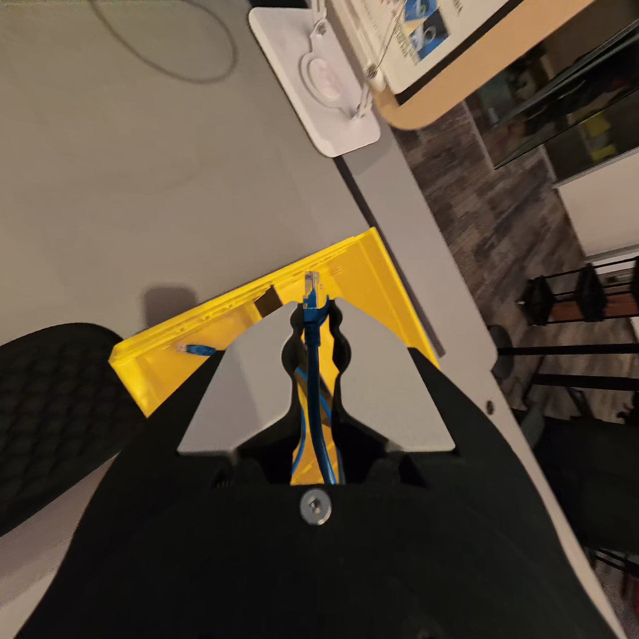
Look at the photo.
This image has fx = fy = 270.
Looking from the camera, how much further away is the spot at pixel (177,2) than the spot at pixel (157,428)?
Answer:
Around 10.5 inches deeper.
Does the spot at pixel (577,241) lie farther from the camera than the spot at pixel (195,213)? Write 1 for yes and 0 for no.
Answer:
1
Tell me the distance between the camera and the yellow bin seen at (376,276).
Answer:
About 13.7 inches from the camera.
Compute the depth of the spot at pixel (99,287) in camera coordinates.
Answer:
Approximately 10.4 inches.
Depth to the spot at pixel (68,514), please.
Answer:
Close to 9.2 inches.
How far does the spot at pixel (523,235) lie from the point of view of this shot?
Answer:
About 95.0 inches.
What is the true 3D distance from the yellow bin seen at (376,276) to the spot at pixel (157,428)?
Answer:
The distance is about 12.3 inches.
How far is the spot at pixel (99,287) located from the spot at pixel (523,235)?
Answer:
Around 120.5 inches.
